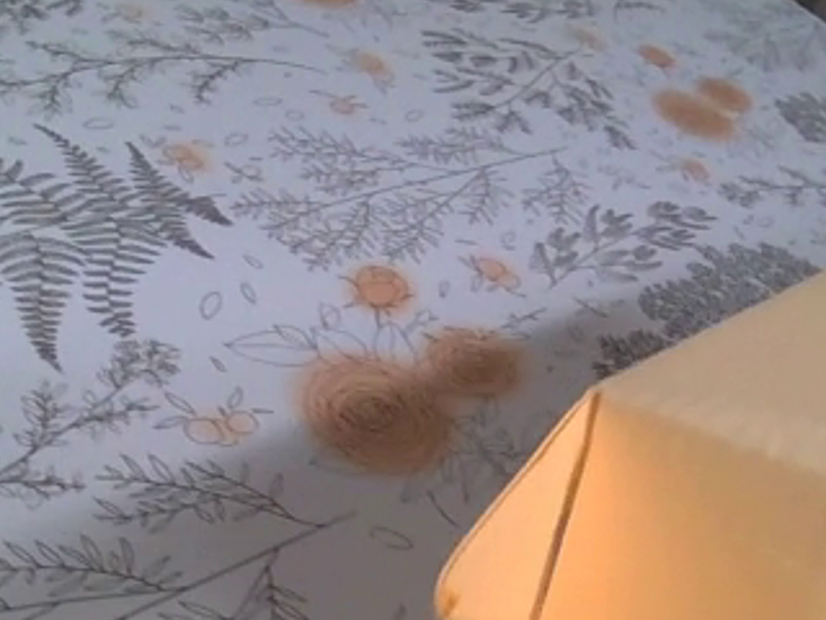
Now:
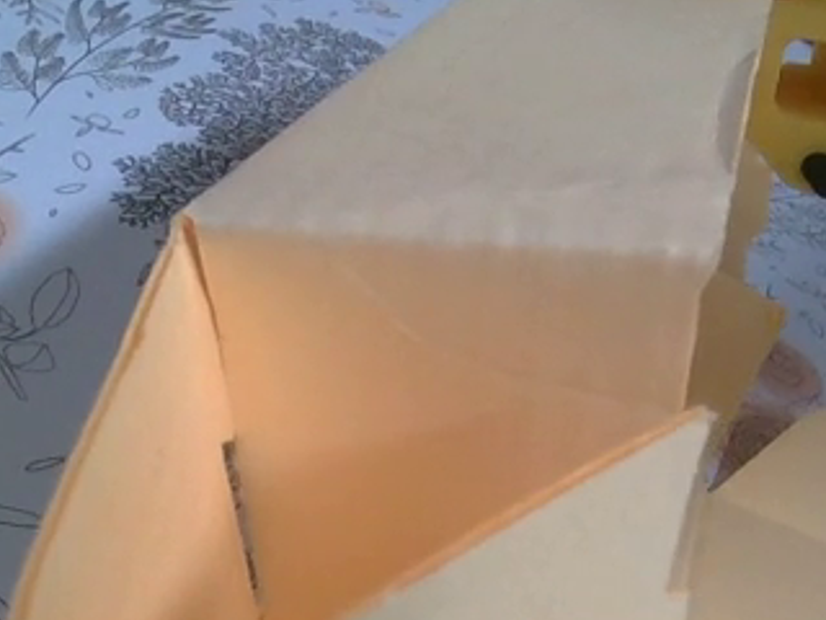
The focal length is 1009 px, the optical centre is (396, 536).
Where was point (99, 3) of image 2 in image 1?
[609, 212]
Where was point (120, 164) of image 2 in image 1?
[602, 340]
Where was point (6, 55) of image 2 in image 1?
[538, 245]
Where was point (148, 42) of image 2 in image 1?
[640, 248]
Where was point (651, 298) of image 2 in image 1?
moved
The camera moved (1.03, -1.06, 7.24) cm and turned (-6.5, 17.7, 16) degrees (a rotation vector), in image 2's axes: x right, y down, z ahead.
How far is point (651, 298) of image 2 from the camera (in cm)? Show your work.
Match in image 1: it moved, so can't triangulate
Depth ≈ 7.6 cm
